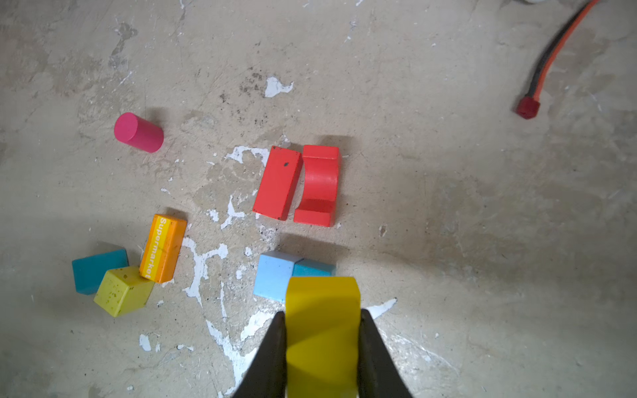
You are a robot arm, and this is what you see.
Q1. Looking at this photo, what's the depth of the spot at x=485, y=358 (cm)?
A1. About 16.7 centimetres

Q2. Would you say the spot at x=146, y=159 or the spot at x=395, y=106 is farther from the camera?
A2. The spot at x=146, y=159

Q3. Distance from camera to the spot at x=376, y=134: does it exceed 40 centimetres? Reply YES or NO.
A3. NO

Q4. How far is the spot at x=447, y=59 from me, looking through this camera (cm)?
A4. About 19.9 centimetres

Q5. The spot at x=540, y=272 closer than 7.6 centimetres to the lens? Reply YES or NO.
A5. NO

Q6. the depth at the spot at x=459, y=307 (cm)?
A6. About 17.4 centimetres

